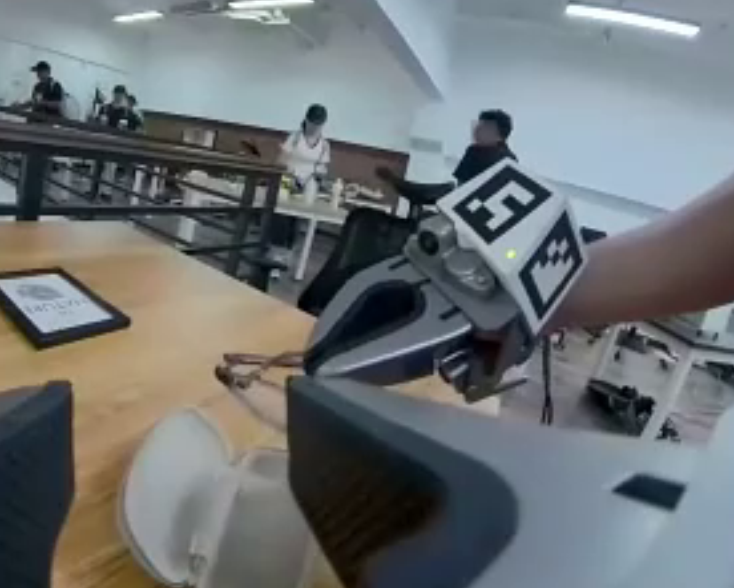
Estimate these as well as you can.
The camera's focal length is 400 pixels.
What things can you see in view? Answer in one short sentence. I can see a wooden table, a framed sign, a pair of glasses, a pale case, grippers with black-and-white markers, and people in the background.
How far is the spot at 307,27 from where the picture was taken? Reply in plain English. The estimated depth of the spot at 307,27 from the camera is 449 cm.
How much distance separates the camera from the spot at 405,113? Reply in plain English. Relative to the camera, the spot at 405,113 sits at a depth of 473 cm.
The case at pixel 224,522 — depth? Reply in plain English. The case at pixel 224,522 sits 28 cm from the camera.
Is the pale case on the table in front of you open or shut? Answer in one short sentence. The pale case is open.
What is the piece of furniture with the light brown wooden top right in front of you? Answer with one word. Table
